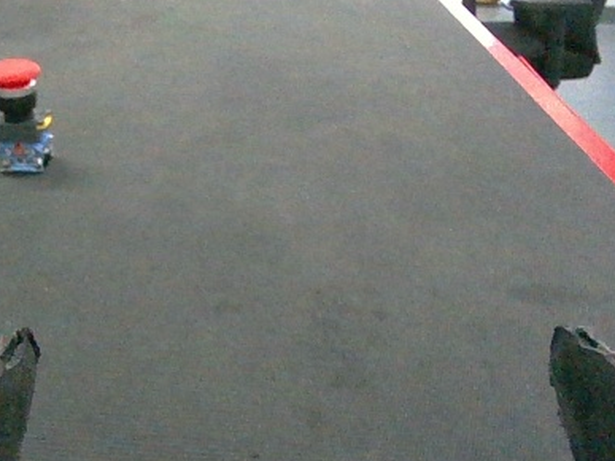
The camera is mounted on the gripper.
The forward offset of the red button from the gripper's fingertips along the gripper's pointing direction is 14.0 inches.
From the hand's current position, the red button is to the left.
